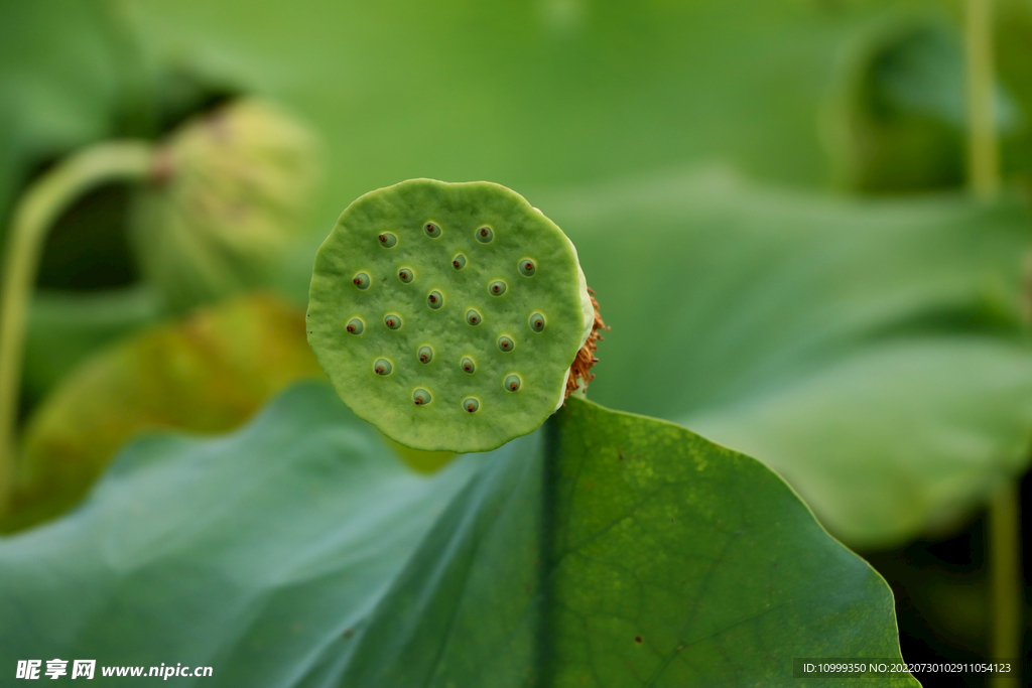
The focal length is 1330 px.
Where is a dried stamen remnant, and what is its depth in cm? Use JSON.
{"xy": [587, 353], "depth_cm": 44.7}
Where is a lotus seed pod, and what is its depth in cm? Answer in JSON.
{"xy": [449, 313], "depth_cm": 42.6}
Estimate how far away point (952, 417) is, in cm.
66.7
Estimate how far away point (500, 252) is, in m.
0.420
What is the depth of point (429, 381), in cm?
42.7
